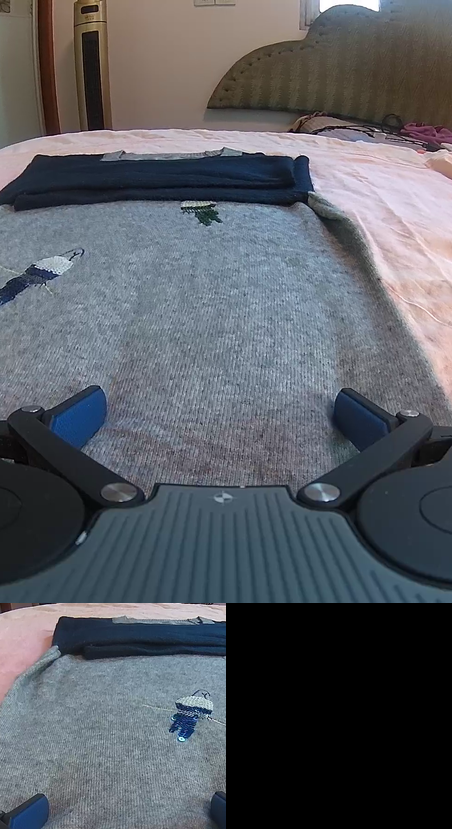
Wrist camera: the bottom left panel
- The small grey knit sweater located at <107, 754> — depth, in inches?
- approximately 6.7 in
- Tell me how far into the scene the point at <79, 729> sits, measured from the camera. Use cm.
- approximately 19.6 cm
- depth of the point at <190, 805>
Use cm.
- approximately 13.3 cm
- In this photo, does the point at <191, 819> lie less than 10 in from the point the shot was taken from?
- yep
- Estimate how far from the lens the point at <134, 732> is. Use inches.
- approximately 7.4 in
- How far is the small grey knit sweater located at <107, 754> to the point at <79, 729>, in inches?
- approximately 1.5 in
